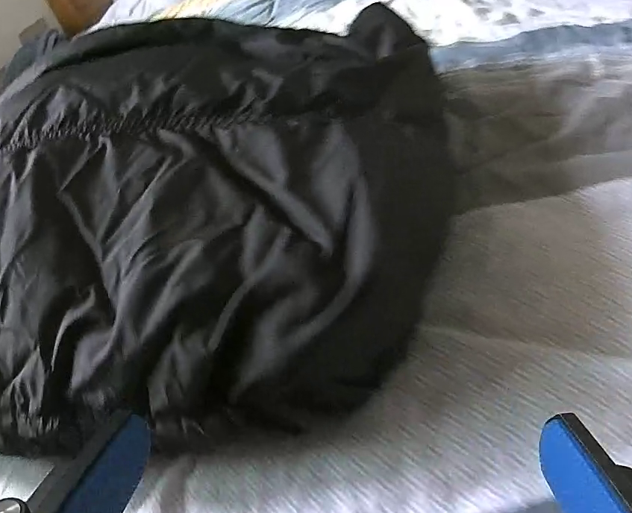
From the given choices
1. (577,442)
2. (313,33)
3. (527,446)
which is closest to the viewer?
(577,442)

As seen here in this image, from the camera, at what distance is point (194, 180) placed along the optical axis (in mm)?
205

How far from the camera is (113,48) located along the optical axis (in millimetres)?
299

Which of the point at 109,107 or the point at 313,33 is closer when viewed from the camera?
the point at 109,107

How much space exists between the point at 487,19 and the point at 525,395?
453 millimetres

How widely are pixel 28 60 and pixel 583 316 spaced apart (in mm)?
1921

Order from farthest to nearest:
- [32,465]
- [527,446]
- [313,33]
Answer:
[313,33] → [32,465] → [527,446]

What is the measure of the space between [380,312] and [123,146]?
0.526 feet

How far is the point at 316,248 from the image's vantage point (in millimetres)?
189

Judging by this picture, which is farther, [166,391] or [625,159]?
[625,159]

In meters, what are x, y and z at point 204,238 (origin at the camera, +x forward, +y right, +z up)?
(0.190, -0.047, 0.008)

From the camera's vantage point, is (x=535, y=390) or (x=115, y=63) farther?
(x=115, y=63)

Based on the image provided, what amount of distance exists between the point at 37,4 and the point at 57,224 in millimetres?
1962

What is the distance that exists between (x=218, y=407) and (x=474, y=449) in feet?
0.355

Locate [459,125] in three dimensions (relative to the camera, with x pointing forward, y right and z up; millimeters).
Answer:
(323, 106, 99)

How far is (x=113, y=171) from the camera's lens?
22.1 cm

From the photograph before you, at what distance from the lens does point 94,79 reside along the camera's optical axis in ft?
0.847

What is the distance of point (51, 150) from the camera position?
23.1 cm

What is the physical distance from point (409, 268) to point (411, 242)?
0.038 ft

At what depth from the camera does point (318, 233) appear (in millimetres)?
192

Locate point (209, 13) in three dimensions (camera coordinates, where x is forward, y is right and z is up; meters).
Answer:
(0.939, -0.252, 0.563)

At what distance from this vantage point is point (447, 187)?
0.774 feet

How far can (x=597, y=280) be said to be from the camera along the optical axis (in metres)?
0.203
